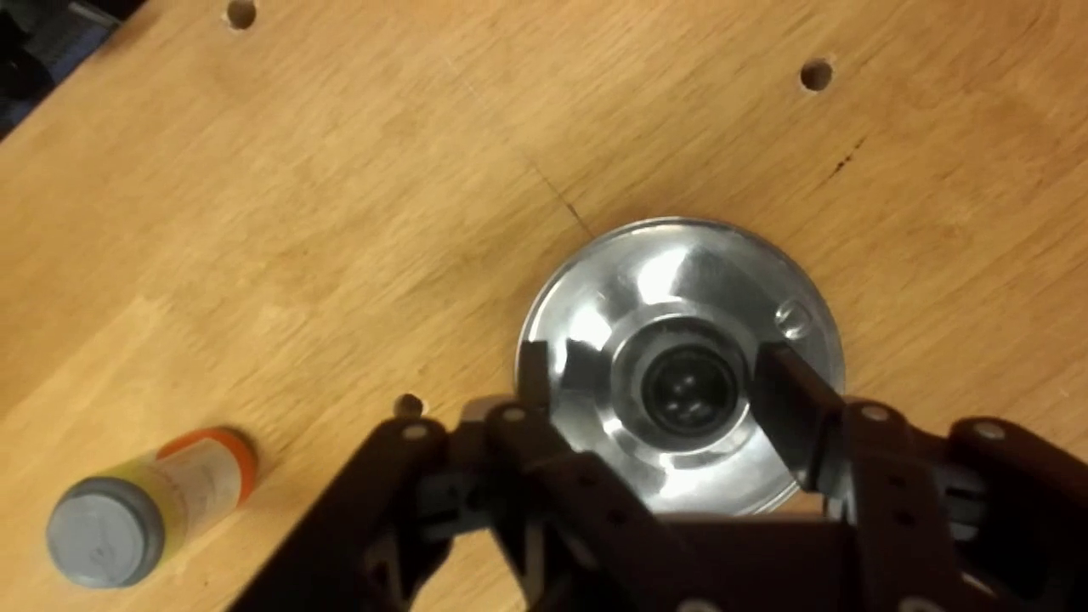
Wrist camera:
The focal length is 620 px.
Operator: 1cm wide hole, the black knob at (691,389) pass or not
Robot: No.
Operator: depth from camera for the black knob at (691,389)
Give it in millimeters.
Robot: Approximately 173mm.
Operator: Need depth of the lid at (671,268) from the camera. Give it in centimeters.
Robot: Approximately 17.9cm.
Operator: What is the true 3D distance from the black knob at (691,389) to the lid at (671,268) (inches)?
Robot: Approximately 1.4in.
